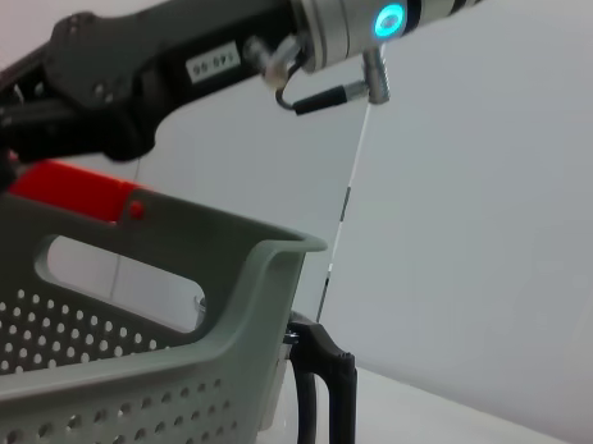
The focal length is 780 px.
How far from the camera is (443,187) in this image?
900 millimetres

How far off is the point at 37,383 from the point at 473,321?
740mm

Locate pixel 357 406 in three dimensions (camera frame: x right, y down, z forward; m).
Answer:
(0.061, 0.185, 0.776)

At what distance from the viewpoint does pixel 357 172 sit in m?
0.946

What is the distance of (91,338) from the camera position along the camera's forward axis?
408mm

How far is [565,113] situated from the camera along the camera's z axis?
0.845 m

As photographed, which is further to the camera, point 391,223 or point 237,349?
point 391,223

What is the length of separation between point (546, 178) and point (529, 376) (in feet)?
0.716

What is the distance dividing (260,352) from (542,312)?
0.616 m

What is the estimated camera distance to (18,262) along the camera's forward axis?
1.398 ft

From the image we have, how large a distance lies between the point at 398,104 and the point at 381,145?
5.2 centimetres

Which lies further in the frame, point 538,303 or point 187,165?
point 538,303

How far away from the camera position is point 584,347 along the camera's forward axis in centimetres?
82.7

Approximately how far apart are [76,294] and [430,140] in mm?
578

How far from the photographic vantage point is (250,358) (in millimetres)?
296

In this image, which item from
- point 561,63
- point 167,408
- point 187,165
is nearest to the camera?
point 167,408

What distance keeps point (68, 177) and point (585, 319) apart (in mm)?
607

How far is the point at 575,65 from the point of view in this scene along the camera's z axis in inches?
33.15

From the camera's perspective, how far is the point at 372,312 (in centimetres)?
93.2

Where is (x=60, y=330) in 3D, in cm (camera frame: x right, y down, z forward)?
(-12.5, 5.8, 41.7)

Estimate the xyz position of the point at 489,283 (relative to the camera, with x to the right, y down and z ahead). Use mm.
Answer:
(217, 69, 873)

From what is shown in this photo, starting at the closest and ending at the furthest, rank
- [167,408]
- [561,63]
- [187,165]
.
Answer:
1. [167,408]
2. [187,165]
3. [561,63]

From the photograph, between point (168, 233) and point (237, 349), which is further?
point (168, 233)
